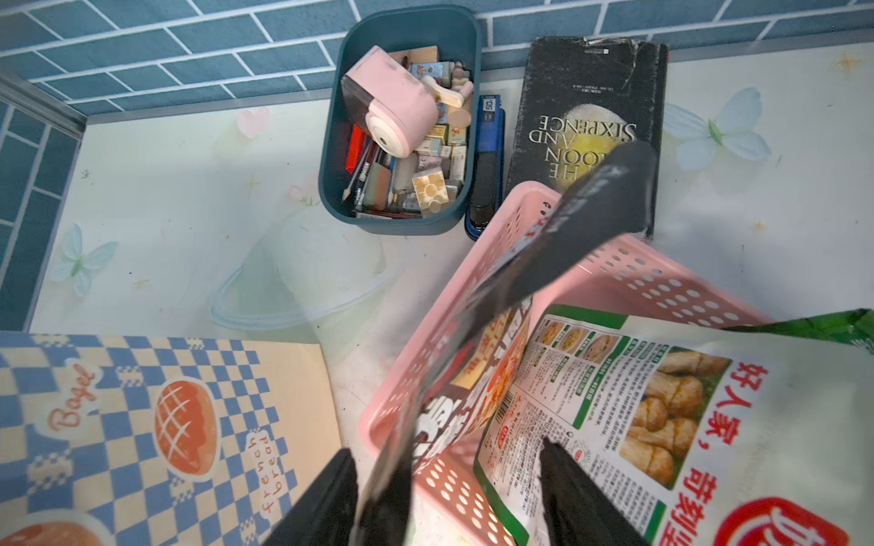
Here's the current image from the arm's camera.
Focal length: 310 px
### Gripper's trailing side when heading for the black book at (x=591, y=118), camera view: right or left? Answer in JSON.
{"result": "left"}

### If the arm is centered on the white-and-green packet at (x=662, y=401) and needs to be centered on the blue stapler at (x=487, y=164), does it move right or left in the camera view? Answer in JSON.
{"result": "left"}

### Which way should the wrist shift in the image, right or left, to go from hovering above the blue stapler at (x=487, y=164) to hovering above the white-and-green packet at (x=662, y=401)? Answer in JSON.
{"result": "right"}

